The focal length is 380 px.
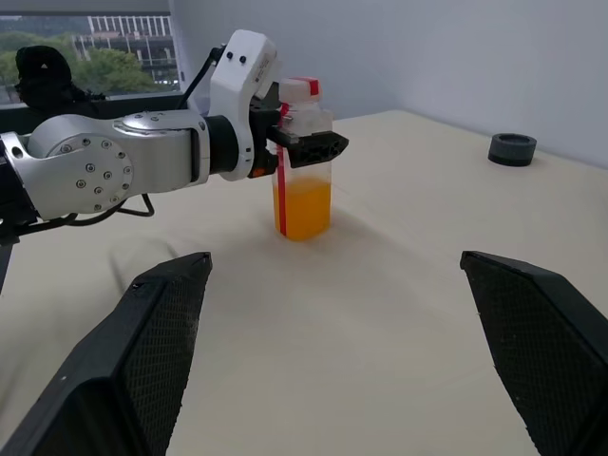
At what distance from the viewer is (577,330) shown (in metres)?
0.062

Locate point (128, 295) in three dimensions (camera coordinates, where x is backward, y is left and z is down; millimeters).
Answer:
(-70, 32, 13)

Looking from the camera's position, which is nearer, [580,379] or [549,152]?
[580,379]

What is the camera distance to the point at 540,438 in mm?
71

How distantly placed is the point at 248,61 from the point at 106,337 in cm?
26.9

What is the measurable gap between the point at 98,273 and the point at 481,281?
0.344m

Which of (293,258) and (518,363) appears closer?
(518,363)

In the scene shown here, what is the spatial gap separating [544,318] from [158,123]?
273 mm

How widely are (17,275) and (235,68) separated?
10.82 inches

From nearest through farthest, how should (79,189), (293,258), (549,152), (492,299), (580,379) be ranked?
(580,379)
(492,299)
(79,189)
(293,258)
(549,152)

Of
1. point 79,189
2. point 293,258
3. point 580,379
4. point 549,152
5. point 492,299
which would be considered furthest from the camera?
point 549,152

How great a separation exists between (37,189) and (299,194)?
213 millimetres

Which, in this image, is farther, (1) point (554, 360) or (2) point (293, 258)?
(2) point (293, 258)

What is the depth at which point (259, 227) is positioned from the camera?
410 mm

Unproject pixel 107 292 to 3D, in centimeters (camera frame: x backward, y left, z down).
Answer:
(-32.1, 16.5, 5.5)

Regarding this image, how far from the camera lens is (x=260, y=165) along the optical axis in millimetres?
342

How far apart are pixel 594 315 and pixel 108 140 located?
0.262m

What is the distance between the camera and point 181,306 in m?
0.079

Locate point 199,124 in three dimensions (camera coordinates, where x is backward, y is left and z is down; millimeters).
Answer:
(-288, 78, -79)

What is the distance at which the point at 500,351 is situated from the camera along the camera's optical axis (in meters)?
0.084

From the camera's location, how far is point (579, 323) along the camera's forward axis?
63 millimetres

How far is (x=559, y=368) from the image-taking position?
0.215ft

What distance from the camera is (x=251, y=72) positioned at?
0.288 metres
